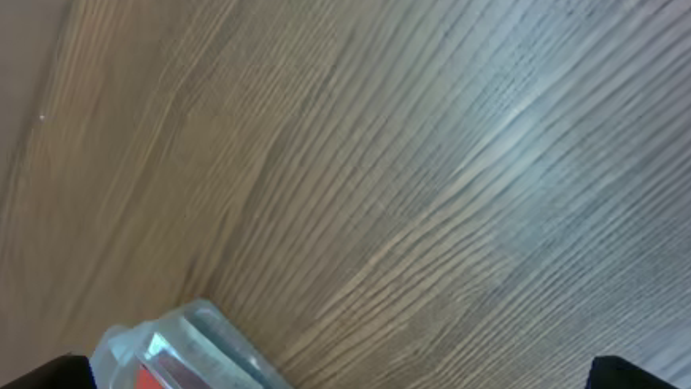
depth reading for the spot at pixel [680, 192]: 29.2 centimeters.
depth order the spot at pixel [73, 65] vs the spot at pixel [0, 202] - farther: The spot at pixel [0, 202].
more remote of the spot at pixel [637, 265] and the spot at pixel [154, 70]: The spot at pixel [154, 70].
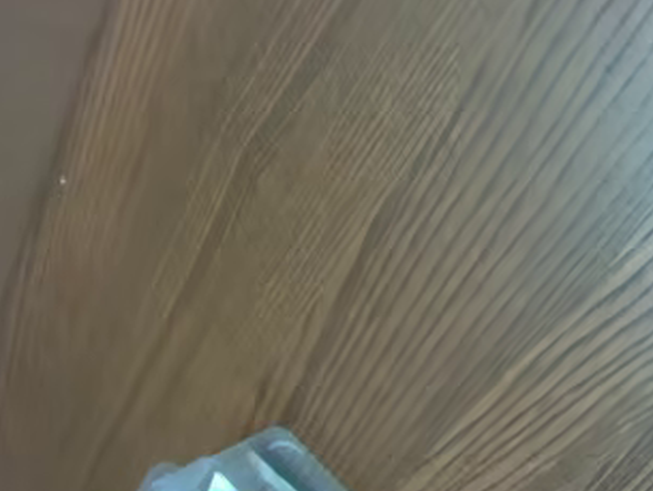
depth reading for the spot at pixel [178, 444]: 57.4 centimeters.
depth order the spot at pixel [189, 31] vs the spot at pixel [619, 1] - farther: The spot at pixel [189, 31].
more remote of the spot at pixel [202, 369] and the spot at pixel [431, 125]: The spot at pixel [202, 369].
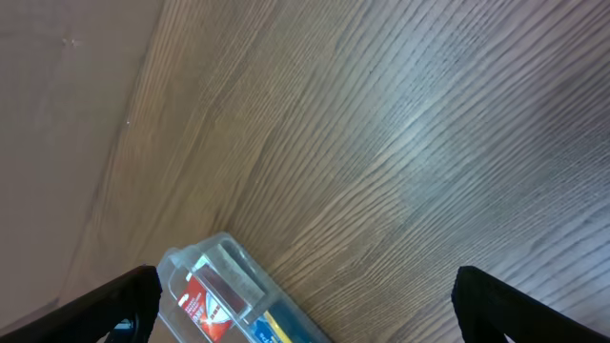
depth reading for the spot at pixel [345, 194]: 37.6 centimeters.
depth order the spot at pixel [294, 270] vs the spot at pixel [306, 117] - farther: The spot at pixel [294, 270].
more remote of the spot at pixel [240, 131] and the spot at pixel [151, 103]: The spot at pixel [151, 103].
